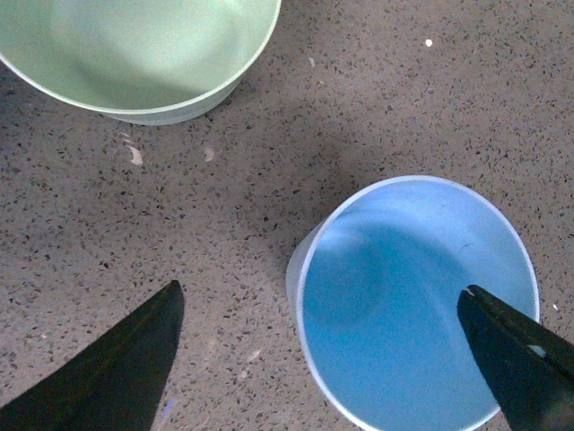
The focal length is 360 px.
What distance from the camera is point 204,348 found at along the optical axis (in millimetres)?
172

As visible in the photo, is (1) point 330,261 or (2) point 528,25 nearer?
(1) point 330,261

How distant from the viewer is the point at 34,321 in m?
0.16

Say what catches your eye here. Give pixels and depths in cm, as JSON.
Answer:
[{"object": "mint-green bowl", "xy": [134, 54], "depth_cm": 17.7}]

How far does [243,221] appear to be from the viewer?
0.18 m

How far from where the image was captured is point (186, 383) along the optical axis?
0.553ft

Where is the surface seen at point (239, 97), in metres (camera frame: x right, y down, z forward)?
(-0.025, -0.065, 0.189)

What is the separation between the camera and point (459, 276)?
0.448ft

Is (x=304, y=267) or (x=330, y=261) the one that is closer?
(x=304, y=267)

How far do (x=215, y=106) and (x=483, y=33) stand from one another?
176 millimetres

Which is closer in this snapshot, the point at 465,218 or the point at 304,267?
the point at 304,267

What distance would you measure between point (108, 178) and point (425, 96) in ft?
0.59

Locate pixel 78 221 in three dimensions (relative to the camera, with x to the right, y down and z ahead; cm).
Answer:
(-9.8, 0.0, 16.8)

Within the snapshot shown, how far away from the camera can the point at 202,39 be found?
184 mm

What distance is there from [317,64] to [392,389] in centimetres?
16.6

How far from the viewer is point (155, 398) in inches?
3.35

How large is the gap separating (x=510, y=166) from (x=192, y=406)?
0.728 ft

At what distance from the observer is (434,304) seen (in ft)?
0.48
